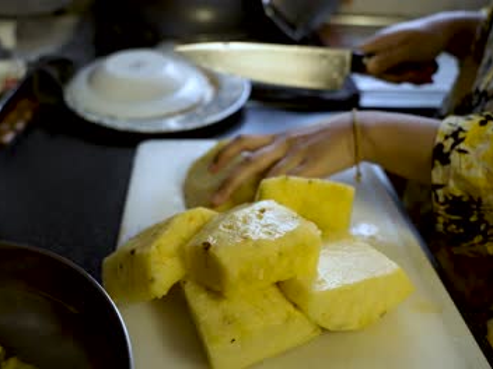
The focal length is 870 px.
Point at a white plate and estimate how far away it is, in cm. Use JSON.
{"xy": [175, 122], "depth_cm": 96.5}
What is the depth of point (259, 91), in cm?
105.1
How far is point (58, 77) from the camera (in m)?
1.011
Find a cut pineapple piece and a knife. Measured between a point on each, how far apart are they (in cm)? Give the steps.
Cut pineapple piece: at (252, 248), depth ≈ 66.8 cm
Knife: at (283, 62), depth ≈ 96.7 cm
Offset across the image ≈ 19.2 cm
Depth offset = 96.7 - 66.8 = 29.9 cm
Total distance = √(offset across the image² + depth offset²) = √(19.2² + 29.9²) = 35.5 cm
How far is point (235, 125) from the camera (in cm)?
99.5
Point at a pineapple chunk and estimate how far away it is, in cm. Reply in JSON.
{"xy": [349, 287], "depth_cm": 68.6}
